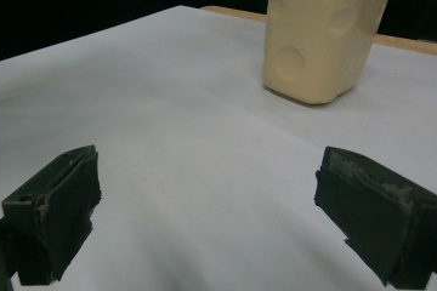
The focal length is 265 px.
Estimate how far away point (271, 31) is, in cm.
25.5
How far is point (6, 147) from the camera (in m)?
0.28
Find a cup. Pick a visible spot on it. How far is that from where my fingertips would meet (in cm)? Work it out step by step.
Where the fingertips would meet: at (201, 160), depth ≈ 11.2 cm
Cup: at (317, 45), depth ≈ 22.6 cm
Forward = object depth - fingertip depth = 22.6 - 11.2 = 11.4 cm
Right of the fingertips ≈ 10.9 cm
Down from the fingertips ≈ -9.2 cm
Distance = √(forward² + right² + down²) = √(11.4² + 10.9² + (-9.2)²) = 18.3 cm
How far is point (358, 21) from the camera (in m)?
0.21
